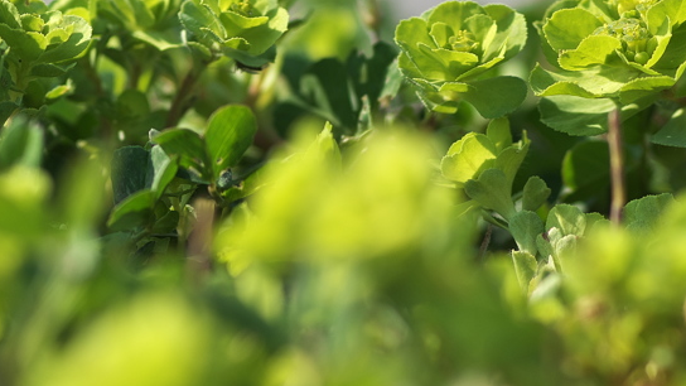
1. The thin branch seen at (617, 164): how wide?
0.2 cm
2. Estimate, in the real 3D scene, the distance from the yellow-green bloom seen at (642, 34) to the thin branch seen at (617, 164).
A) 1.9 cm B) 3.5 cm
A
